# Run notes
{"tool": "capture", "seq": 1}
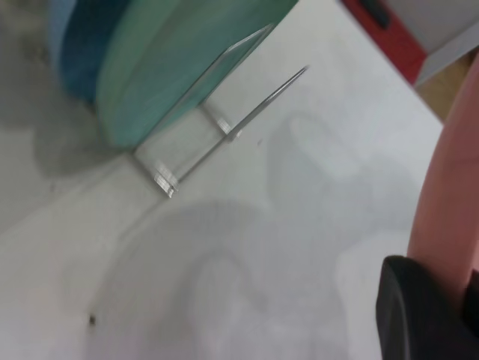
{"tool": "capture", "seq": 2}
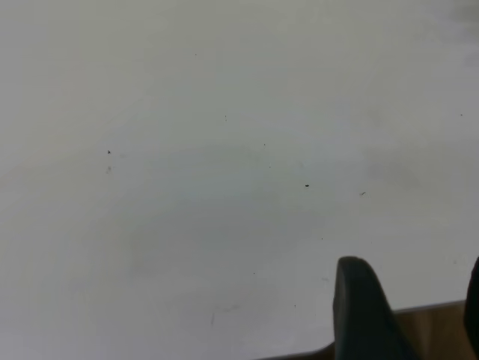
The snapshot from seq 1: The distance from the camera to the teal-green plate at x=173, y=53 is twenty-two centimetres.
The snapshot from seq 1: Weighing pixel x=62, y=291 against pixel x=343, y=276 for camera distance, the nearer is pixel x=62, y=291.
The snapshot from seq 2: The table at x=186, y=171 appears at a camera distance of forty-eight centimetres.
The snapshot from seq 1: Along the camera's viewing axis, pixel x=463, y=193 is ten centimetres out.
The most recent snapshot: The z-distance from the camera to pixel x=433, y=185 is forty-eight centimetres.
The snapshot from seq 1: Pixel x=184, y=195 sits thirty-three centimetres from the camera.
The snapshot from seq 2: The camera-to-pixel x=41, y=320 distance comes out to forty-one centimetres.
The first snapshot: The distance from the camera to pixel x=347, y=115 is fifty-two centimetres.
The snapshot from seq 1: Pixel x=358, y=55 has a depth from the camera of fifty-nine centimetres.
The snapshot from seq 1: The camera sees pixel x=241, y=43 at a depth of twenty-nine centimetres.
